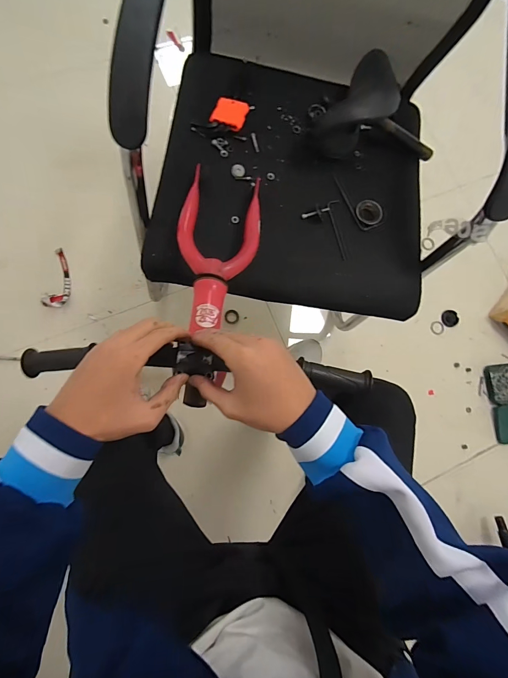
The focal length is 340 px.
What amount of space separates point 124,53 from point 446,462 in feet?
3.991

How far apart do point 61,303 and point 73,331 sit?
0.089m

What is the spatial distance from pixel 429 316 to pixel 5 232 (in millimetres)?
1293

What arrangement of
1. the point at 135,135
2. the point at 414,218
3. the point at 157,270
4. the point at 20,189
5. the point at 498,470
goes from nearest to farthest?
the point at 135,135
the point at 157,270
the point at 414,218
the point at 20,189
the point at 498,470

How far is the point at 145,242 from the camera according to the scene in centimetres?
54.2

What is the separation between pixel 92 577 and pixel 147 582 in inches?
2.69

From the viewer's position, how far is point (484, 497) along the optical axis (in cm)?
105.2

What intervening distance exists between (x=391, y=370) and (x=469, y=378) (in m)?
0.253

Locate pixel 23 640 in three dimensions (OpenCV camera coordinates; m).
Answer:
(-0.187, 0.243, 0.273)

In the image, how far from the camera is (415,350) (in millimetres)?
1095

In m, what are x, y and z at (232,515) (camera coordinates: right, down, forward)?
(-0.061, 0.475, 0.934)

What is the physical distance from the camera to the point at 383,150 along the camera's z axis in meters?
0.627

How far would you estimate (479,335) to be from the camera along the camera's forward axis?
3.659 ft

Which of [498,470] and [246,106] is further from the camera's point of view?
[498,470]

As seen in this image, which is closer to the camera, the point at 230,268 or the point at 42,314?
the point at 230,268

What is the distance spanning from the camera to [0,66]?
928mm

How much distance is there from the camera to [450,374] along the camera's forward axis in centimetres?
109.3

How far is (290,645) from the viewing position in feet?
1.256

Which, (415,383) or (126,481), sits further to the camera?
(415,383)

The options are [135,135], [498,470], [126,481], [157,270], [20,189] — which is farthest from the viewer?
[498,470]

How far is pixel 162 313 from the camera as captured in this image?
944 mm

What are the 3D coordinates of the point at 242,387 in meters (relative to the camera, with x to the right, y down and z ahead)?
(-0.011, 0.043, 0.309)

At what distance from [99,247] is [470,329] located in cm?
116.2
